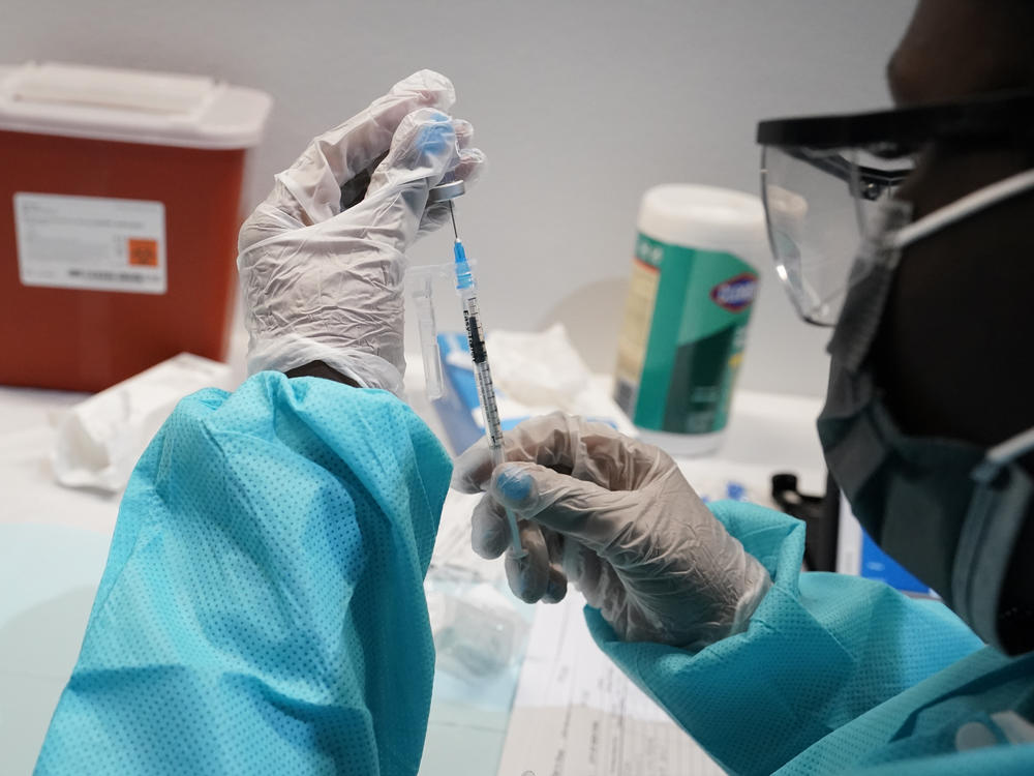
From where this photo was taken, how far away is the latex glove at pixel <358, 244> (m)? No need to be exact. 0.62
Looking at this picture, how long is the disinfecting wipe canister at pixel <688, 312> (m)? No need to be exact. 0.18
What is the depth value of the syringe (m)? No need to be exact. 0.64
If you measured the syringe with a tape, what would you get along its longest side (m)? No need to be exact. 0.17
